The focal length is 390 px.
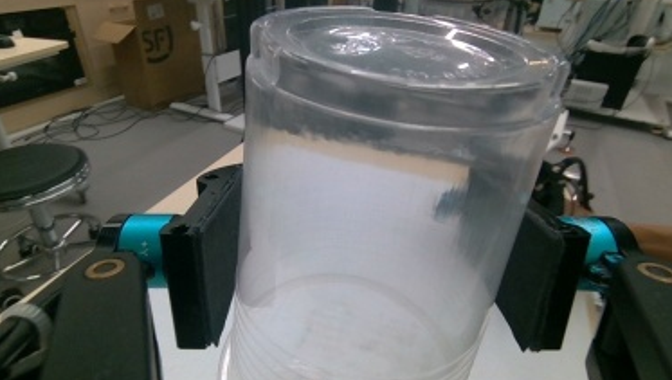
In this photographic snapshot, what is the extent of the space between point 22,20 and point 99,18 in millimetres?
419

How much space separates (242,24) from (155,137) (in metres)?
1.03

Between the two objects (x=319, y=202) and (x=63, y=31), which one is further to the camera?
(x=63, y=31)

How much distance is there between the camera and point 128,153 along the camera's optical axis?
6.200ft

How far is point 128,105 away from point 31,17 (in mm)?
658

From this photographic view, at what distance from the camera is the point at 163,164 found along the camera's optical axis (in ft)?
5.96

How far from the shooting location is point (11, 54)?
1163mm

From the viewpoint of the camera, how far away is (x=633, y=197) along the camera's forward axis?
6.281 ft

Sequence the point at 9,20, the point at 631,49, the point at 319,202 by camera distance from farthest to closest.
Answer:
the point at 631,49
the point at 9,20
the point at 319,202

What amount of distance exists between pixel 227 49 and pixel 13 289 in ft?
5.07

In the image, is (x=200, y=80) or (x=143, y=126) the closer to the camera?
(x=143, y=126)

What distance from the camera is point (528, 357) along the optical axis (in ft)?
1.23

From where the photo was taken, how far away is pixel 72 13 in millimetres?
2106

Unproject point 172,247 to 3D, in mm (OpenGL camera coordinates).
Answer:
(-32, -11, -75)

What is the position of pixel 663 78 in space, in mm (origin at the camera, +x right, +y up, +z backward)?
(2945, 1006, -3608)

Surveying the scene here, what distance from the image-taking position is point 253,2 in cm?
128.1

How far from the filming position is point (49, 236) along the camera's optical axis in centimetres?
117.1

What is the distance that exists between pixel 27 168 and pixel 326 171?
48.08 inches

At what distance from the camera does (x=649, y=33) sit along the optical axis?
107.40 inches

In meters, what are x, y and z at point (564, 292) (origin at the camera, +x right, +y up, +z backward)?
(0.046, -0.021, -0.080)

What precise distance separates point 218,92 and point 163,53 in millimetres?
439

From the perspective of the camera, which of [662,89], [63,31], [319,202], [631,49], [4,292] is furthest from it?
[662,89]

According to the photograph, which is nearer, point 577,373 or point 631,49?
point 577,373
